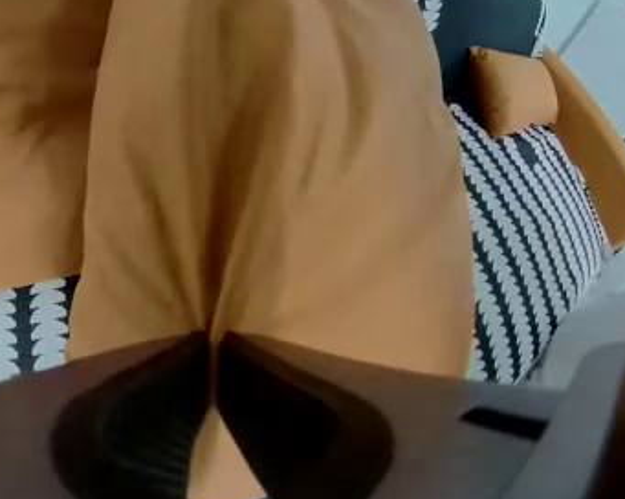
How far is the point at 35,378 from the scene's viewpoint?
47 millimetres

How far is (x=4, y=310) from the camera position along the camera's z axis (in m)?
0.175

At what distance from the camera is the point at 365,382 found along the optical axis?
0.077 m

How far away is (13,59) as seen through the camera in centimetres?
9.3

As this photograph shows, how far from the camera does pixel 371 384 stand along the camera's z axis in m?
0.076

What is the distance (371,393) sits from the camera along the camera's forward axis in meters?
0.071
